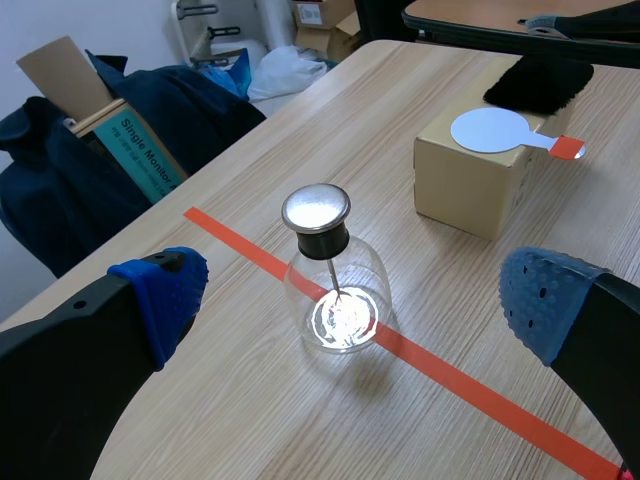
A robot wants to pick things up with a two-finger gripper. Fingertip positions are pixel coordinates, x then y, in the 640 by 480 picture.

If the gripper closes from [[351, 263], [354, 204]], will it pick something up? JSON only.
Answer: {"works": true}

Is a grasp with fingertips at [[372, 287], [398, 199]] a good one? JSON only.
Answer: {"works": false, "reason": "misses"}

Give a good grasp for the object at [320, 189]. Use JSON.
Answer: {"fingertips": [[279, 247], [368, 220]]}

